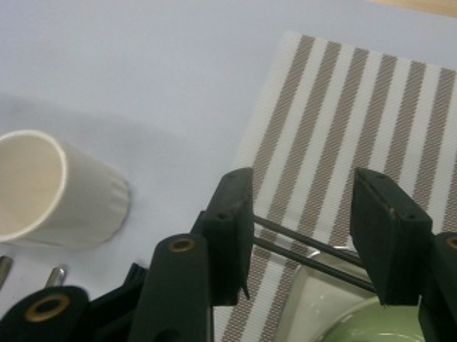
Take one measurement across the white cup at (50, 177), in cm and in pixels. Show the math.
Physical size ≈ 6.2 cm
Endpoints: (48, 245), (52, 136)
Size in pixels = √((52 − 48)² + (245 − 136)²) = 109 px
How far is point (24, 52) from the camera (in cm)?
28.2
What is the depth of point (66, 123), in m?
0.255
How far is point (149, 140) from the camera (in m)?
0.243
